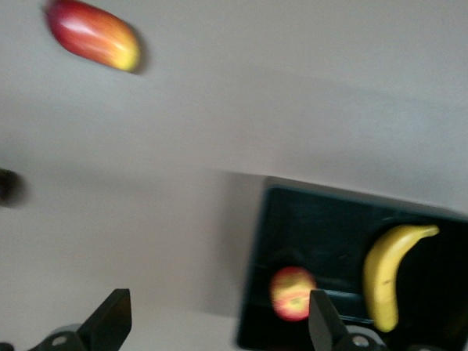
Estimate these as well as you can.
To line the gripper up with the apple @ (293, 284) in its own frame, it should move 8.9 cm to the right and 9.7 cm down.
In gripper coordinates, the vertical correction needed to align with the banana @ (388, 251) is 5.2 cm down.
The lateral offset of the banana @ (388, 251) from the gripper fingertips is 23.3 cm to the right.
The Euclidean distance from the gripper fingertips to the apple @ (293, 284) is 30.1 cm.
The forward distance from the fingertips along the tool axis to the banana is 28.2 cm.
